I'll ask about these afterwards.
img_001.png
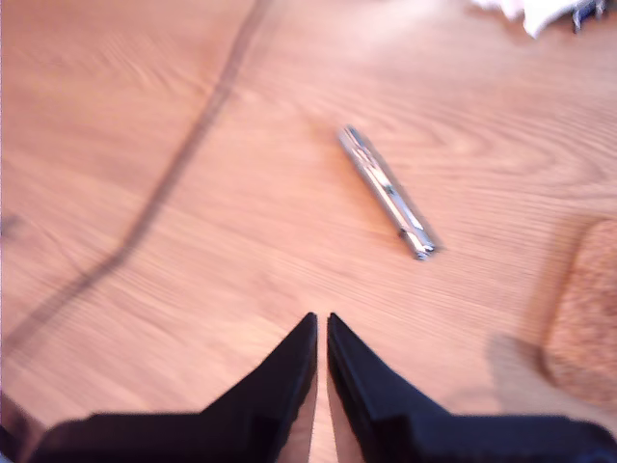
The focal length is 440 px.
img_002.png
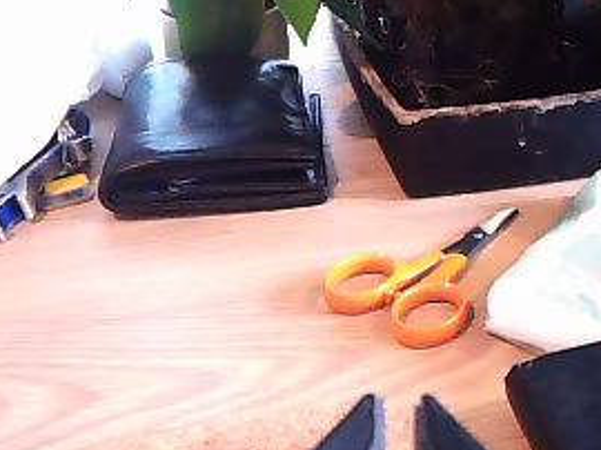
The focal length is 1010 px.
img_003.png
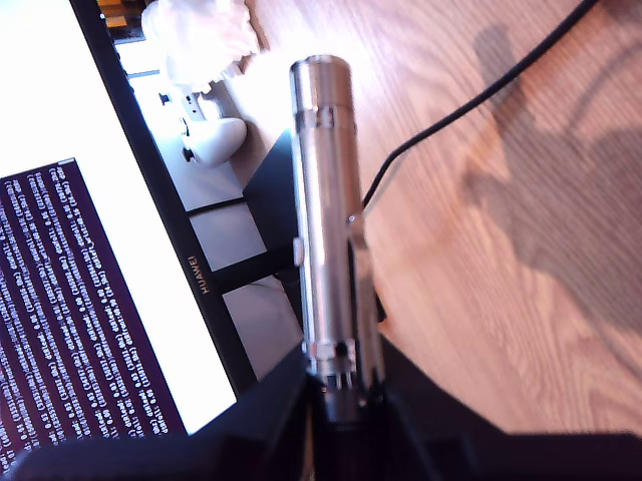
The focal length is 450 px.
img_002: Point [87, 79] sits 457 mm from the camera.
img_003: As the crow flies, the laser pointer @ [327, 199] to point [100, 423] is 297 mm.
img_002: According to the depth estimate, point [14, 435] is 325 mm from the camera.
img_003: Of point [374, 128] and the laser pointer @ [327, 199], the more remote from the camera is point [374, 128].
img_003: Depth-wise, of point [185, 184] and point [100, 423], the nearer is point [100, 423].
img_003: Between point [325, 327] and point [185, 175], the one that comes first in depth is point [325, 327].
